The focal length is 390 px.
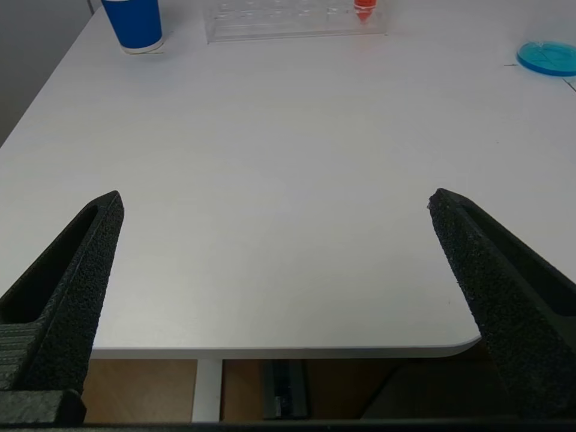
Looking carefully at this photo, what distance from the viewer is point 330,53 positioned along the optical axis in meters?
0.48

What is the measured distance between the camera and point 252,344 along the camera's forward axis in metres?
0.24

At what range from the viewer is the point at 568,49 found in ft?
1.44

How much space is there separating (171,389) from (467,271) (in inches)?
36.70

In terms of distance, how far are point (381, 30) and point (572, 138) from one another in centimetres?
26.2

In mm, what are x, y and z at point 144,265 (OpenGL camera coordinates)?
(-107, -37, -281)

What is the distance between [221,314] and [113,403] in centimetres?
80.4

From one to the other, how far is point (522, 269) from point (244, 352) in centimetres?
18.8

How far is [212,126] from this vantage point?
38.9 centimetres

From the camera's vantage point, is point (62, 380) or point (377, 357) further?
point (377, 357)

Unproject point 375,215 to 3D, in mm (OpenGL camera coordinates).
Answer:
(67, 0, -311)

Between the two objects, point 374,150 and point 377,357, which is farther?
point 374,150

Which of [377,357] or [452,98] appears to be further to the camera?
[452,98]

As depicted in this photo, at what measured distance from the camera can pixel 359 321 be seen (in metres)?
0.25

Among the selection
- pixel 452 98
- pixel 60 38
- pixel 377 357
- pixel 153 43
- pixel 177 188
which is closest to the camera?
pixel 377 357

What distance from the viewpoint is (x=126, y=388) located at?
888mm

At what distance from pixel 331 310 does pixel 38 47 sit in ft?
2.69

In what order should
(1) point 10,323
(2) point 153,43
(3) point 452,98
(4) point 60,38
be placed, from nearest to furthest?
(1) point 10,323, (3) point 452,98, (2) point 153,43, (4) point 60,38

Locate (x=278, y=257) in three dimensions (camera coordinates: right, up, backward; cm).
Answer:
(-0.8, -3.0, -28.6)

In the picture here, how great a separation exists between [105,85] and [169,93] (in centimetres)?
8.7

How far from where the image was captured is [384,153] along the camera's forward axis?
35.8cm

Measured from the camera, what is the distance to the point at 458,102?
1.336 ft

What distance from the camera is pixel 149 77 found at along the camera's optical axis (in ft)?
1.50
